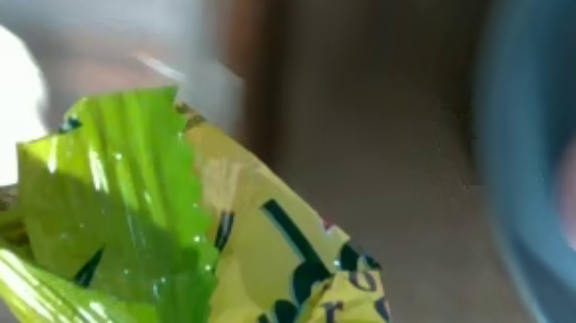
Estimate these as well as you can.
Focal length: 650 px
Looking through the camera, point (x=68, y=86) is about 245 mm away.
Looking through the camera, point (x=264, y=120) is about 241 mm away.
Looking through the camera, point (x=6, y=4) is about 233 mm away.
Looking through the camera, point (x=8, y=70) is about 228 mm away.
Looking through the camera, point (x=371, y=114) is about 239 mm away.
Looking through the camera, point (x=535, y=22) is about 214 mm away.
